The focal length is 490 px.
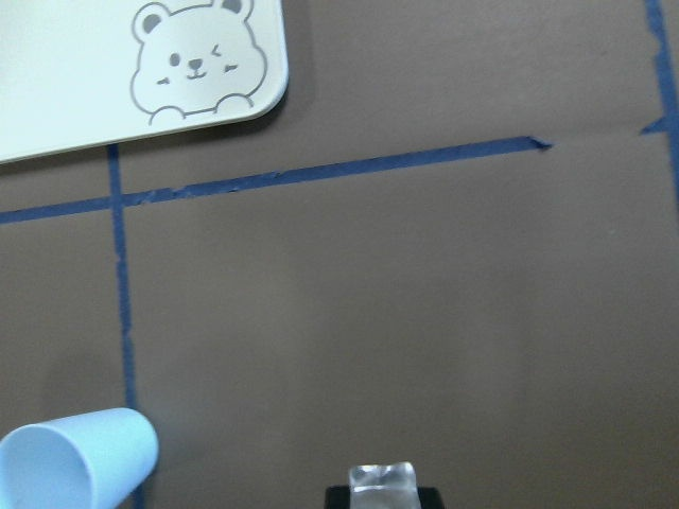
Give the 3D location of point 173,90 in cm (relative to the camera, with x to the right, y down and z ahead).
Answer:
(-12.9, -12.5, 37.9)

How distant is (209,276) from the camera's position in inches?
14.43

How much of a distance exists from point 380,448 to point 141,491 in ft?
0.610

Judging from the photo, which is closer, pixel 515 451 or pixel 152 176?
pixel 515 451

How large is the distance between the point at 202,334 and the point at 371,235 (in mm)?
146

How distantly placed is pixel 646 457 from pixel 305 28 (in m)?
0.368

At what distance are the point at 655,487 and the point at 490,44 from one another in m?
0.302

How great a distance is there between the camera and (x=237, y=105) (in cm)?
36.7

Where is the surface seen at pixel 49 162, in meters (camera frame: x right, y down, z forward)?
(-0.238, -0.074, 0.400)

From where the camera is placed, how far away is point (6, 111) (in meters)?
0.409

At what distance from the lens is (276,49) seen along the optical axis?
1.190ft

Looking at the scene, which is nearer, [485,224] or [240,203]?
[485,224]

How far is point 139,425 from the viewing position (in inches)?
13.97

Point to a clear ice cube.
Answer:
(381, 478)

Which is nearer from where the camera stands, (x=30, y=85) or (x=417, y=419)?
(x=417, y=419)

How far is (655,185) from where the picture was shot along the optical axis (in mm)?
309

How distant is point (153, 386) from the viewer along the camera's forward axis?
0.371 meters

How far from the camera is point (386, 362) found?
33.7 centimetres
